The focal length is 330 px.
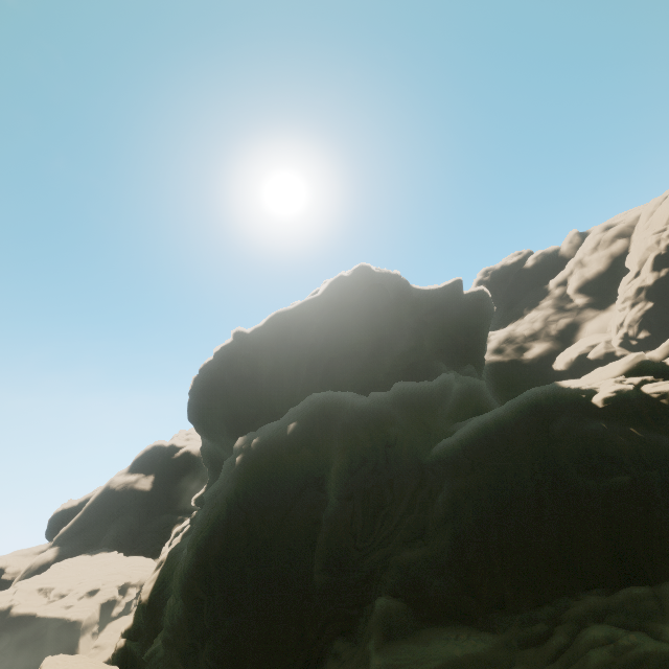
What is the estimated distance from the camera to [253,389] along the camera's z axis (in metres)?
45.6

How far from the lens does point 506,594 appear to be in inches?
625

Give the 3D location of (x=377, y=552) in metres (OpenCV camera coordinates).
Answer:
(2.63, 13.22, 20.30)

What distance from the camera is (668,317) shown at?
56.0 meters

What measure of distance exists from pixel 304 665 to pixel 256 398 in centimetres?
2900

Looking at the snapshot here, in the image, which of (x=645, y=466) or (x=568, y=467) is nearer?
(x=645, y=466)

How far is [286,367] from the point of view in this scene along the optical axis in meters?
43.7

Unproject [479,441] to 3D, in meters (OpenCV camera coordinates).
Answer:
(8.67, 6.42, 20.03)

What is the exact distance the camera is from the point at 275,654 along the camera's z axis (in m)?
19.1

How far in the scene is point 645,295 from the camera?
5791 centimetres

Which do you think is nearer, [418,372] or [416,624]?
[416,624]

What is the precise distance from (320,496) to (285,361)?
2319cm

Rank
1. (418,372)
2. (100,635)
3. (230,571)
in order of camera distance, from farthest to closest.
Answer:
(100,635) > (418,372) > (230,571)

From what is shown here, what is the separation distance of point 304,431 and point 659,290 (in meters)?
67.4

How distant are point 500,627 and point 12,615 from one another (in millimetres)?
83738

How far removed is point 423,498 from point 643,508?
11.2 meters

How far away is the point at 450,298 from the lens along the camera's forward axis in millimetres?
51625

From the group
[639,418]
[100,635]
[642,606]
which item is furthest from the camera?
[100,635]

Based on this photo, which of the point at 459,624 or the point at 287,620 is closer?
the point at 459,624

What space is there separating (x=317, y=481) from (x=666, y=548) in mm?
17471

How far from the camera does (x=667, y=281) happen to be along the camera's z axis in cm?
5575

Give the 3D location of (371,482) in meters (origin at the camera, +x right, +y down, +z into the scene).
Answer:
(2.27, 9.04, 20.44)

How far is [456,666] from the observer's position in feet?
43.7
